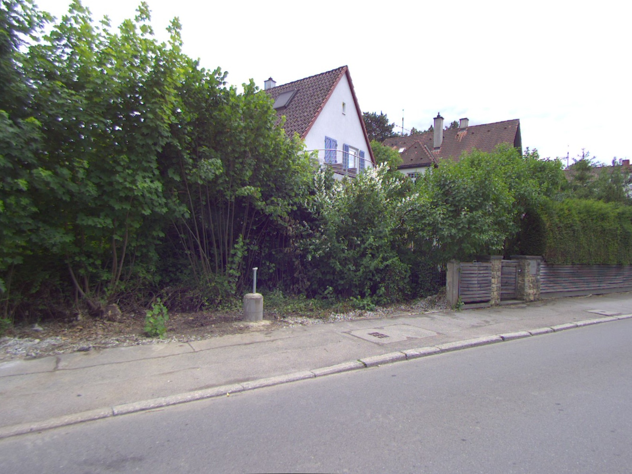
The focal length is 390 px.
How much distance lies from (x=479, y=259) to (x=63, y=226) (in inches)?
363

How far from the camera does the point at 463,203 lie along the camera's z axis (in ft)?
31.5

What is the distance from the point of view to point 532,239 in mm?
11805

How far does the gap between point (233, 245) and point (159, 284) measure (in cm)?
189

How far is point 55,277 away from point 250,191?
154 inches

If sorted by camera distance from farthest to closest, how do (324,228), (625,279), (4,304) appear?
(625,279)
(324,228)
(4,304)

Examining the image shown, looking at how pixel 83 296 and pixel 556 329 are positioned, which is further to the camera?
pixel 556 329

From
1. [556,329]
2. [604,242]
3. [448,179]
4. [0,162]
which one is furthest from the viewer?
[604,242]

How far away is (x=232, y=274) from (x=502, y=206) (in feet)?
25.8

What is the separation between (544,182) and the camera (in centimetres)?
1211

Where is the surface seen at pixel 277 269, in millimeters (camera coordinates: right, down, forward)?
(-1073, 864, 10806)

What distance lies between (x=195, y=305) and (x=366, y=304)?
3830 mm

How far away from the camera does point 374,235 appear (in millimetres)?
9510

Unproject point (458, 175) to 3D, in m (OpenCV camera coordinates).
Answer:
(3.55, -1.48, 9.94)

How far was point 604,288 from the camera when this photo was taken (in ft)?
48.0

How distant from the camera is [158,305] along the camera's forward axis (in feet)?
27.2

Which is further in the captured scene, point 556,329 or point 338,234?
point 338,234

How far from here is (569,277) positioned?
1296cm

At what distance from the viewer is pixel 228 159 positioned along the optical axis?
8813mm

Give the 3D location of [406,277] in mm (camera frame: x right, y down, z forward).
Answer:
(2333, 1021, 10271)

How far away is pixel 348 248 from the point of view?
9.49 m

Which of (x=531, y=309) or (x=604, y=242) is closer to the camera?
(x=531, y=309)

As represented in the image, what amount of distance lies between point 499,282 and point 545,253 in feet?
6.93
